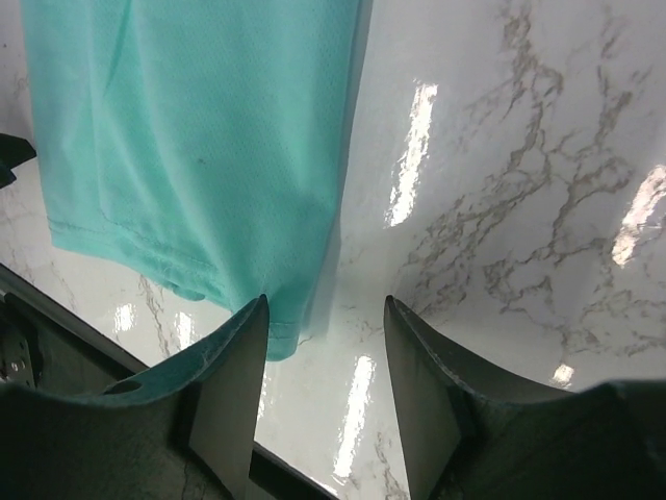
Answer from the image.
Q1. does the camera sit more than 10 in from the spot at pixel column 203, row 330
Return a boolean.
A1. False

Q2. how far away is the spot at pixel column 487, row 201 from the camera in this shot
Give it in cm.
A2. Approx. 12.5 cm.

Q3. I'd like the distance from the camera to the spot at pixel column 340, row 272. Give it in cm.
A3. Approx. 16.0 cm.

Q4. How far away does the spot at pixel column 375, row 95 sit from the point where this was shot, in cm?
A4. Approx. 13.3 cm.

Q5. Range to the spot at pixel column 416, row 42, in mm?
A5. Approx. 122 mm.

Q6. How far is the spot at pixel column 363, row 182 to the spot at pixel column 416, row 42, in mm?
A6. Approx. 47 mm.

